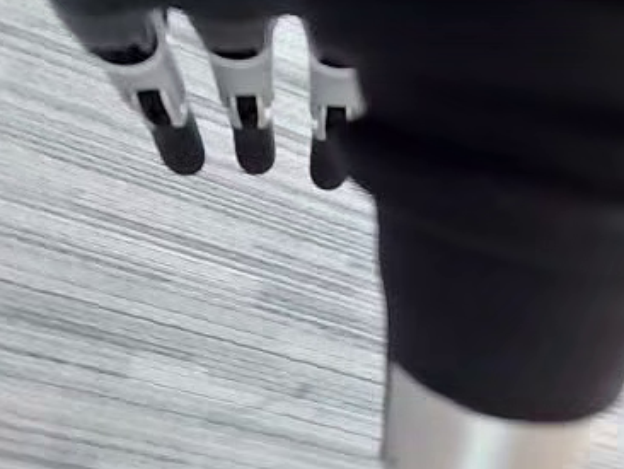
Input: Can you tell how far point 231,174 is from the camera in inches? Answer in JSON.
Output: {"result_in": 23.9}
Input: What is the depth value of point 82,19 in inches? Answer in JSON.
Output: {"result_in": 3.0}
Input: From where this photo was taken, how far away is point 229,413 in inches? Answer in JSON.
Output: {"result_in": 21.1}
Input: Estimate depth: point 270,225. (Unit: inches) Answer in JSON.
Output: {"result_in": 23.7}
Input: Point 29,273 vs point 430,427: is the first one nearer the camera? Answer in JSON.
Output: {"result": false}
Input: i need the depth for point 12,403
(Unit: inches) Answer in JSON.
Output: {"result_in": 19.4}
